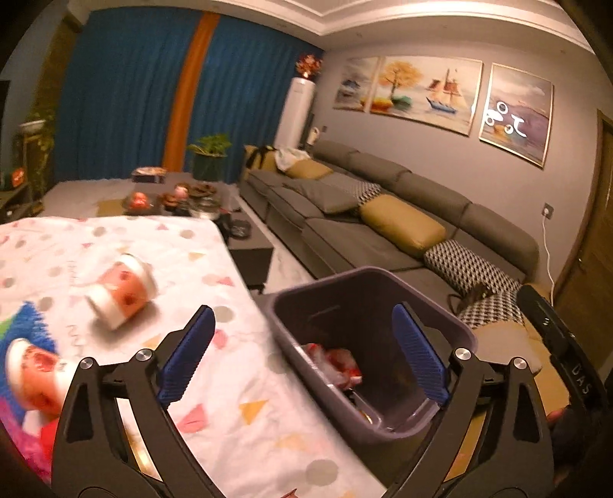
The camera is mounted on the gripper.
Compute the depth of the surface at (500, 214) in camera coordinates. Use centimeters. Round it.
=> Around 123 cm.
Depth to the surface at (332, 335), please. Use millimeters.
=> The depth is 377 mm.
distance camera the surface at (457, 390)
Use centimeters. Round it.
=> It's roughly 5 cm from the lens.
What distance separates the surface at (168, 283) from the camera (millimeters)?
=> Depth: 292 mm.
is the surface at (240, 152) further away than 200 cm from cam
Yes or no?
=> Yes.
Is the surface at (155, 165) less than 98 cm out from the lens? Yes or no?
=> No.
